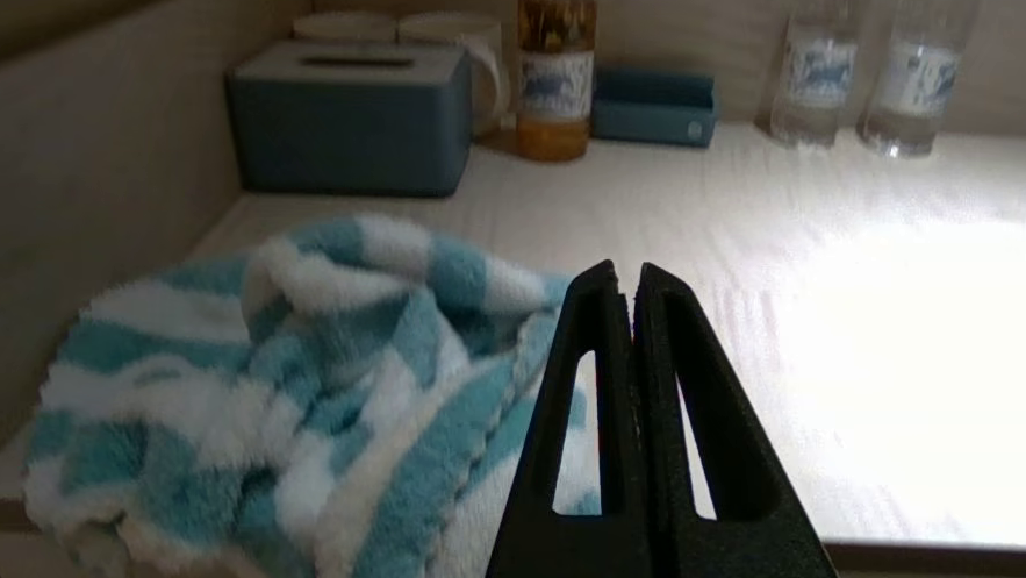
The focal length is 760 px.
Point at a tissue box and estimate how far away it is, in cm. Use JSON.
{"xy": [352, 126], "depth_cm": 54.9}
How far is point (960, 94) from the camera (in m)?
0.74
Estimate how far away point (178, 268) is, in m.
0.43
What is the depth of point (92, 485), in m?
0.29
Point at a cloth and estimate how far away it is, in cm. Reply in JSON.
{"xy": [291, 387], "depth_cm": 32.3}
